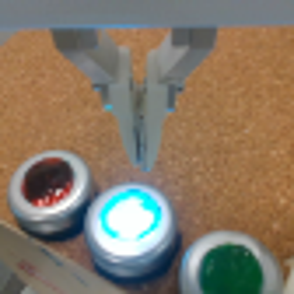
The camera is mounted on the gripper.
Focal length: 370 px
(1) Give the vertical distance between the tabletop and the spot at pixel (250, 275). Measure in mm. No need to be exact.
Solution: 41 mm
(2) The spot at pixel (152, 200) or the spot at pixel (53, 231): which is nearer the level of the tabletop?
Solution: the spot at pixel (53, 231)
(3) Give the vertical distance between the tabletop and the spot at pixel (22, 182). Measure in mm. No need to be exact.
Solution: 40 mm
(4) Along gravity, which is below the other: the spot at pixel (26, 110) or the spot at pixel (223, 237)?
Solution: the spot at pixel (26, 110)
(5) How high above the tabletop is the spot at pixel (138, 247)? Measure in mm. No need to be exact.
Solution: 41 mm
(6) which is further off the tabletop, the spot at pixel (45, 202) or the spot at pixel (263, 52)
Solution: the spot at pixel (45, 202)
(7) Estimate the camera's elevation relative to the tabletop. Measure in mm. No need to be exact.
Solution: 280 mm
